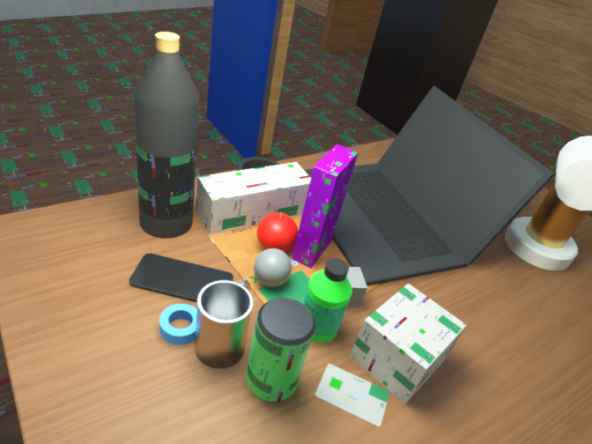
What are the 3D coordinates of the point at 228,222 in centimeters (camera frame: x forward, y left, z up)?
(77.9, 11.3, -0.1)

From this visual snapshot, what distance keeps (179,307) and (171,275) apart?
0.072m

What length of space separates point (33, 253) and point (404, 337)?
54.2cm

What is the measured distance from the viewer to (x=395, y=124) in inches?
102.84

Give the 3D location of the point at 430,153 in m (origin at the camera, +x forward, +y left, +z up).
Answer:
(0.934, -0.265, 0.135)

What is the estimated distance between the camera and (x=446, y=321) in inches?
24.19

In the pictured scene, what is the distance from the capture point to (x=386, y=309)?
612 millimetres

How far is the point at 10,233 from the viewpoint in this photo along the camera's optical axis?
701 mm

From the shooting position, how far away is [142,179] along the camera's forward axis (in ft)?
2.278

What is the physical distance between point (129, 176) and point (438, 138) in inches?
53.64

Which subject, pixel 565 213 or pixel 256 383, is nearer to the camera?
pixel 256 383

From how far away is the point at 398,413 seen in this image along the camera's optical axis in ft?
1.928

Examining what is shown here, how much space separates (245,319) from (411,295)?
0.237m

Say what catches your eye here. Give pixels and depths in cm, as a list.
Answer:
- phone (174, 277): 68.3 cm
- box (250, 196): 76.6 cm
- mug (219, 335): 54.6 cm

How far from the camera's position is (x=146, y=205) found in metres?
0.719

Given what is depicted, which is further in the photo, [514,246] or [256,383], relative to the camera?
[514,246]

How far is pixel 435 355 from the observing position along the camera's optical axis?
1.865 feet

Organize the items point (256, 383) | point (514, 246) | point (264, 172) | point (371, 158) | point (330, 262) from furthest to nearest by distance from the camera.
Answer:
point (371, 158) > point (514, 246) > point (264, 172) > point (330, 262) > point (256, 383)
